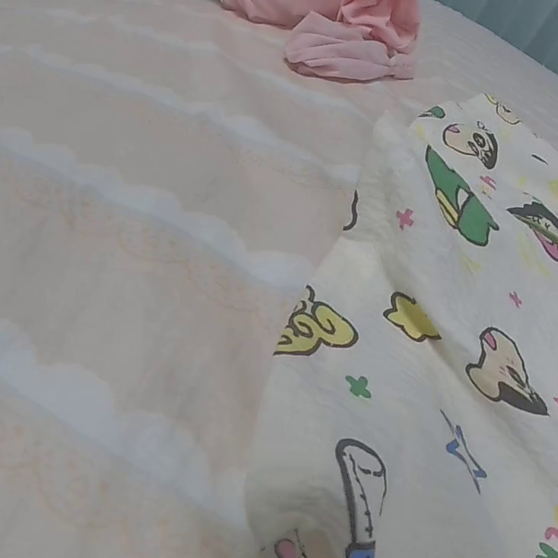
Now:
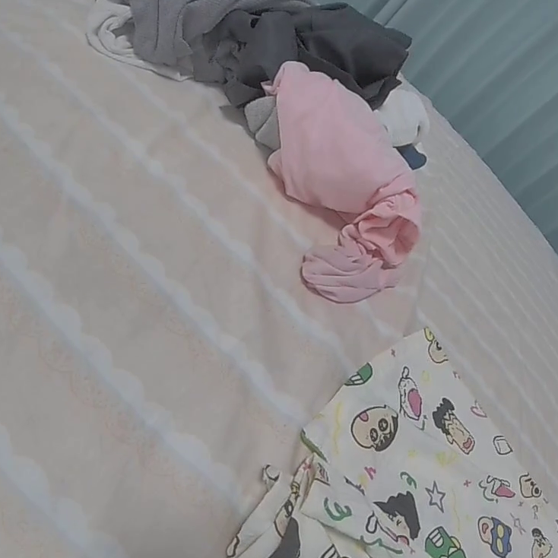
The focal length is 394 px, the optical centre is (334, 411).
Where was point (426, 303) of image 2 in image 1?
[459, 96]
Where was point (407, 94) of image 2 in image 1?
out of view
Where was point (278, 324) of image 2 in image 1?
[266, 93]
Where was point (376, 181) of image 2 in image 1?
out of view
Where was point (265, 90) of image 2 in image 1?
out of view
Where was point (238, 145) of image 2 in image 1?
out of view
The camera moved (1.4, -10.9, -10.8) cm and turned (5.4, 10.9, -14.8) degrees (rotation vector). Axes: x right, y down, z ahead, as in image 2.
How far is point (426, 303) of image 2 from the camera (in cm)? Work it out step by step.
Match in image 1: (459, 96)
Lens distortion: too large to triangulate
Depth ≈ 46.6 cm
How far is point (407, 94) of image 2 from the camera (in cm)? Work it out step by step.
Match in image 1: out of view, so can't triangulate
Depth ≈ 44.0 cm
